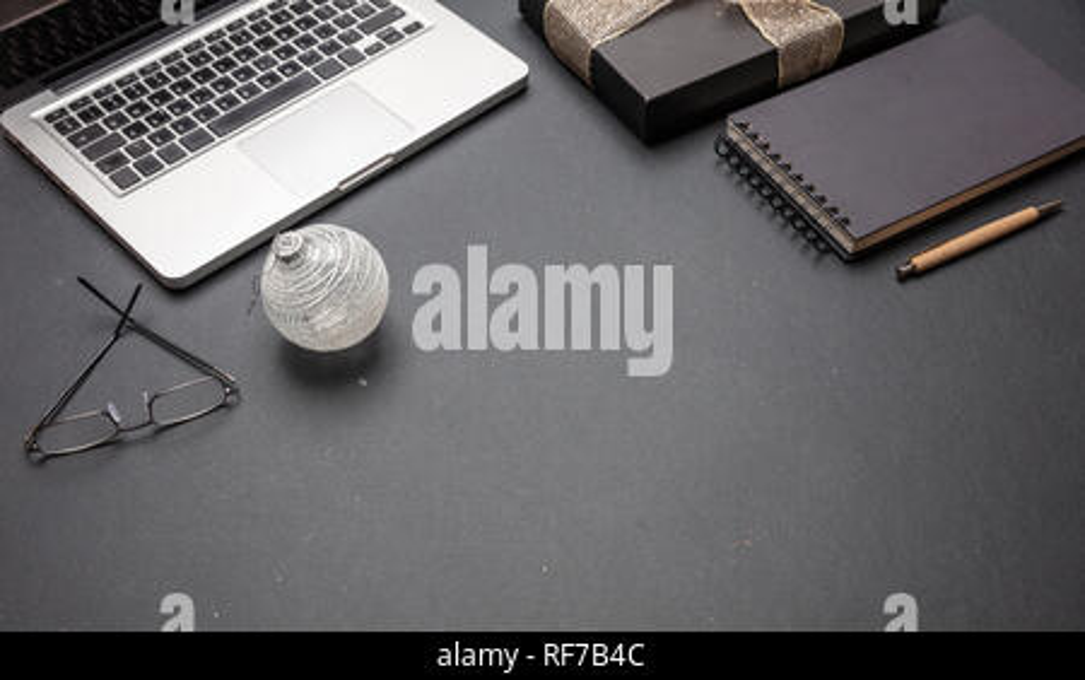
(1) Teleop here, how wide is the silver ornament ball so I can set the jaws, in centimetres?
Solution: 8.0
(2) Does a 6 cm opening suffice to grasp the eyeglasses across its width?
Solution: no
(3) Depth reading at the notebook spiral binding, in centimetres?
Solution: 122.6
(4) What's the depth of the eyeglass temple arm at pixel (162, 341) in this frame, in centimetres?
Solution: 116.6
